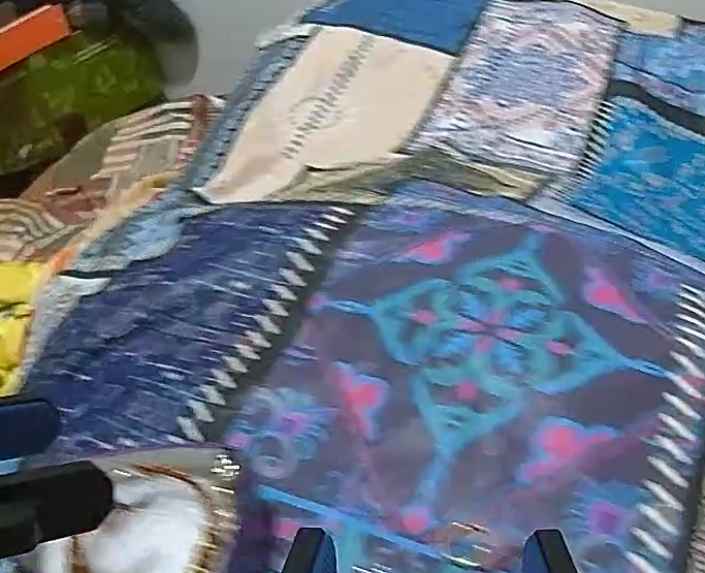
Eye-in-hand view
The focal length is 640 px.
need distance point [121, 552] to point [213, 394]
Report lengths in mm. Tell me briefly. Close to 100 mm.
How far is point [53, 505] located from point [353, 29] (mm)? Tell me briefly. Somewhere around 688 mm.
What's the distance from my viewpoint to point [213, 394] (mm)? Tell me briefly. Maybe 294 mm.
What's the distance to point [53, 505] from the camera position (mm)? Tell me briefly. Approximately 134 mm.
Tell me the distance from the camera to point [580, 218]. Report lengths in mm. Tell me briefly. 400 mm, roughly.
In this image, is point [500, 36] over 300 mm away from the camera? yes
Could you estimate how far point [353, 29] is from the camera (mm)? Tell me briefly. Roughly 718 mm.
Tell me the distance from the camera to point [638, 247]. Report lengths in mm. Tell me briefly. Approximately 334 mm.
